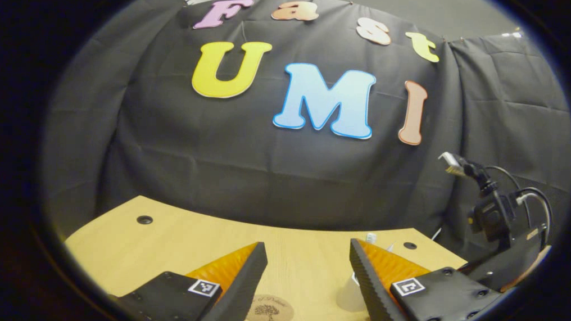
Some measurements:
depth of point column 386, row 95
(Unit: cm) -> 66.0 cm
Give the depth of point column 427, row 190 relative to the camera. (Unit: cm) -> 66.7 cm
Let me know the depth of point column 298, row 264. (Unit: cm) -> 39.7 cm
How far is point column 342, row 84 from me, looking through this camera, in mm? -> 670 mm
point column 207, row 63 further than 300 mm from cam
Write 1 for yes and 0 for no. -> 1
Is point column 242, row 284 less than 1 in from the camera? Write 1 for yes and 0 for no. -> 0
